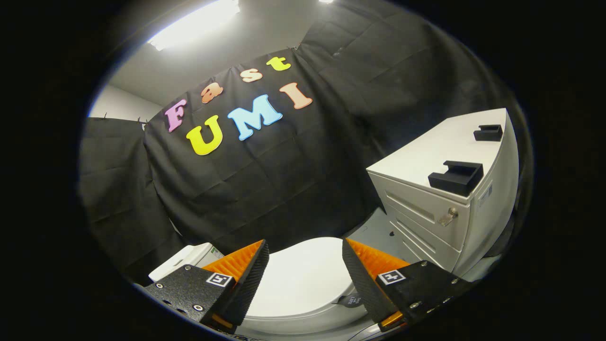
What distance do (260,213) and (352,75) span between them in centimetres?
130.9

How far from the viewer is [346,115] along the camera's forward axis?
1.046m

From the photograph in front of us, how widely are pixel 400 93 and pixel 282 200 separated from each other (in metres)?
1.126

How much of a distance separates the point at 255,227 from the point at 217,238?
1.145ft

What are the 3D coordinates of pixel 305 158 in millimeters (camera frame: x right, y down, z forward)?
(-24, -146, 1096)

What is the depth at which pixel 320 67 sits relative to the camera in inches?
38.33

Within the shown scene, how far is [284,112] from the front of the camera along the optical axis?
1072mm

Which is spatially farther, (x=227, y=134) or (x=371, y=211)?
(x=371, y=211)

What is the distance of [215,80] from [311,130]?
1.084 meters

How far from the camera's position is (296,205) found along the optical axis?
42.61 inches

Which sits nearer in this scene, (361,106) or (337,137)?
(361,106)

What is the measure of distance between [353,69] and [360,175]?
0.939 m

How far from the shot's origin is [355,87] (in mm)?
883

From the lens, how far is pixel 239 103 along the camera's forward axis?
3.310 ft

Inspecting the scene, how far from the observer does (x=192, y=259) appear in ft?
1.083

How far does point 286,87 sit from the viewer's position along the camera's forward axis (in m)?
1.068

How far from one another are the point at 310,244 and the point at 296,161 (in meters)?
0.733

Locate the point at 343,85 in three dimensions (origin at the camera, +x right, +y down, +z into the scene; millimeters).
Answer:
(255, -770, 944)

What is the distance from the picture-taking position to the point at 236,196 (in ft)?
3.277

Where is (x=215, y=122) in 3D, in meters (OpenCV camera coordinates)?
(-0.717, -0.475, 0.972)
